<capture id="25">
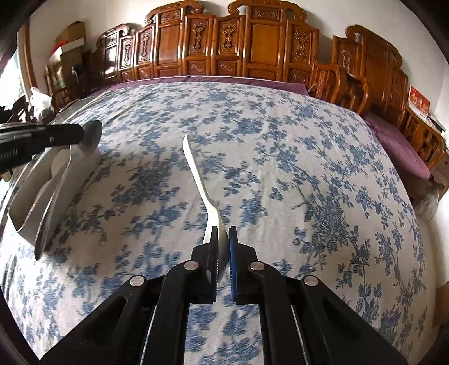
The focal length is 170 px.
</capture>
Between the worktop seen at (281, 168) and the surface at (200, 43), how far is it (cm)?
I get 120.6 centimetres.
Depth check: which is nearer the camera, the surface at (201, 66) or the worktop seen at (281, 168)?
The worktop seen at (281, 168), I think.
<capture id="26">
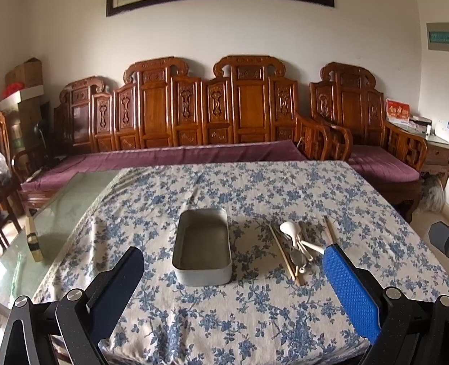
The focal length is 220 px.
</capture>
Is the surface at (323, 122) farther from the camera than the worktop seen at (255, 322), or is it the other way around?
The surface at (323, 122) is deeper.
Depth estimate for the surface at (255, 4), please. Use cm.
I'd estimate 123.3 centimetres.
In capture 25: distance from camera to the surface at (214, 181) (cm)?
Somewhere near 21.1 centimetres.
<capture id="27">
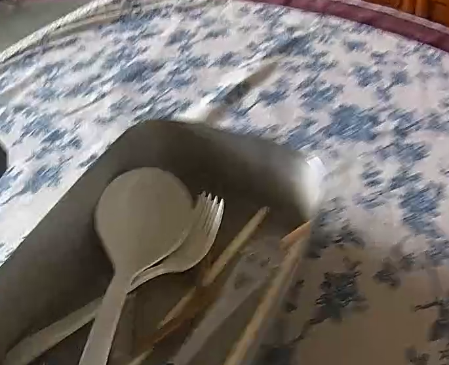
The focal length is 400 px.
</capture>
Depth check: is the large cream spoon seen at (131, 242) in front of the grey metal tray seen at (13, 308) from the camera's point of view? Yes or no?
No
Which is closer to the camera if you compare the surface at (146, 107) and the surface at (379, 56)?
the surface at (146, 107)
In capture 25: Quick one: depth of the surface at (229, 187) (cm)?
20.5 centimetres.
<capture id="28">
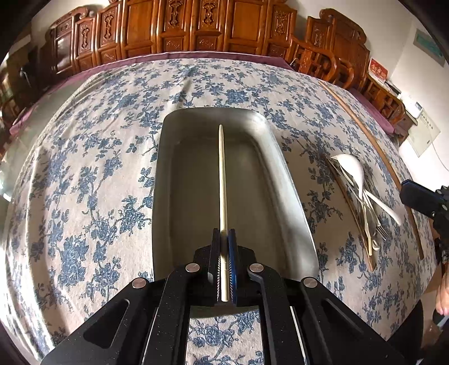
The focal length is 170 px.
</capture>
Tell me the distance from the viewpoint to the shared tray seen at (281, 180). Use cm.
Estimated at 16.8 centimetres.
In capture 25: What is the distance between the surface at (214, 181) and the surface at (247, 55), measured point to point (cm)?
Looks like 109.1 centimetres.
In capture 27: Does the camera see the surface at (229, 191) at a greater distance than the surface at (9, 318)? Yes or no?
Yes
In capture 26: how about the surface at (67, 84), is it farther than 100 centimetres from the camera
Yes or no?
Yes
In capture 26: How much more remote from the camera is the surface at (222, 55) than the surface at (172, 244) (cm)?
Approximately 88.8 centimetres.
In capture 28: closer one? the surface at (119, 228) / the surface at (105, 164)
The surface at (119, 228), it seems.
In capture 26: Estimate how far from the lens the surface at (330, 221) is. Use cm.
It's about 58.1 centimetres away.
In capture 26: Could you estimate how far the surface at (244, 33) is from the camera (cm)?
Maybe 135.1 centimetres.
